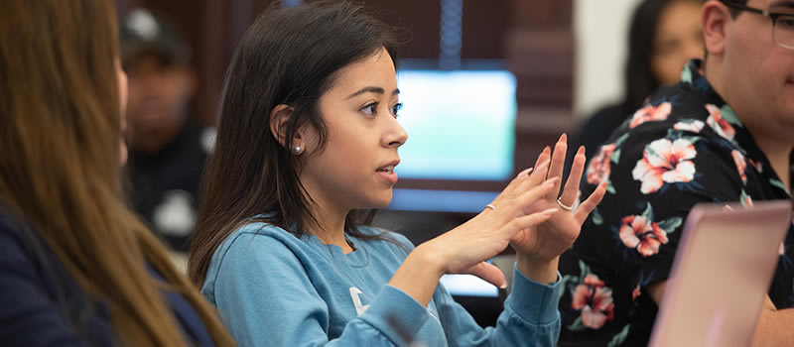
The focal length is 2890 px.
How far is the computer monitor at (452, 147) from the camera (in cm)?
662.3
